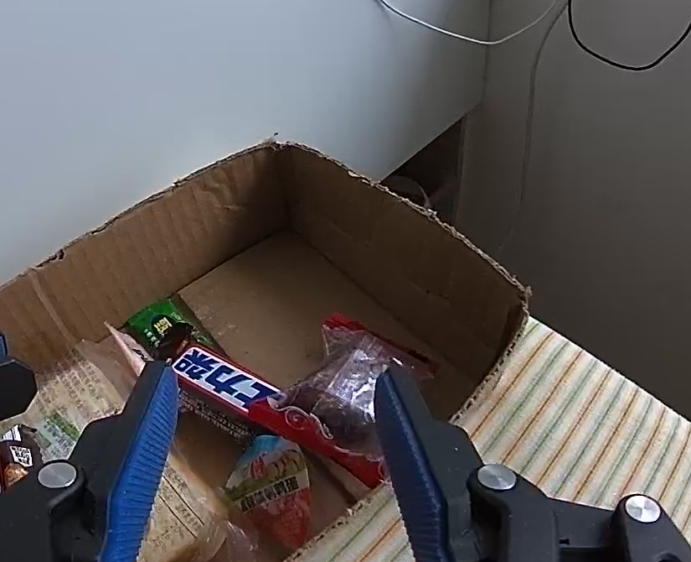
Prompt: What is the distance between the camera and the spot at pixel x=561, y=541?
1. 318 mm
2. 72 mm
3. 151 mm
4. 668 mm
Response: 2

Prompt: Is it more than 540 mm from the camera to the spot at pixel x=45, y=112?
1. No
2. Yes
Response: 1

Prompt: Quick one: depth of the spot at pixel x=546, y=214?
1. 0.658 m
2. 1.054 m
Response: 1

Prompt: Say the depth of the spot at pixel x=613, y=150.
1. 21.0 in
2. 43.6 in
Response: 1

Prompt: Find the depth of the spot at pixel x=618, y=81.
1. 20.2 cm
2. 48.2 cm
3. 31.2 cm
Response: 2

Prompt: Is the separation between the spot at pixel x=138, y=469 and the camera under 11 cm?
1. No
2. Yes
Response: 2

